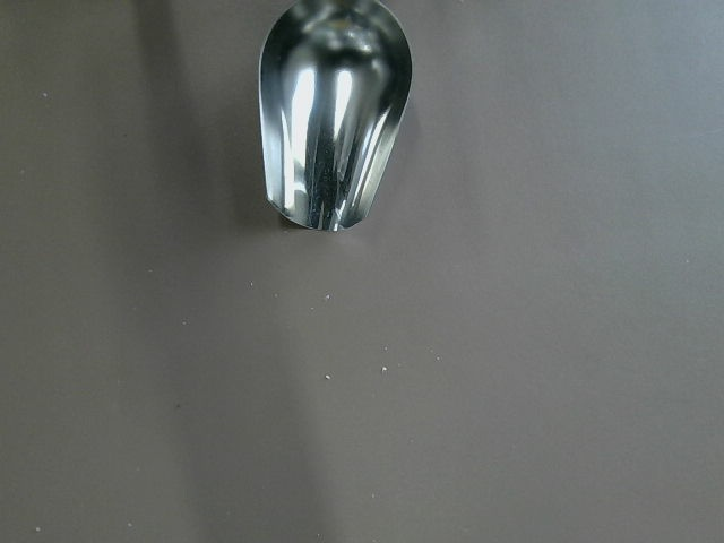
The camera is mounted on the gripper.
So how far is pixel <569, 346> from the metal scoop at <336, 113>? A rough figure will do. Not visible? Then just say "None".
About 0.22m
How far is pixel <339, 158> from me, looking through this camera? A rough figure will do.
About 0.34m
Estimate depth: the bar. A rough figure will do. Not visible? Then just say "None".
None
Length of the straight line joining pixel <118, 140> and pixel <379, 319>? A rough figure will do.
About 0.22m
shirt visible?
No
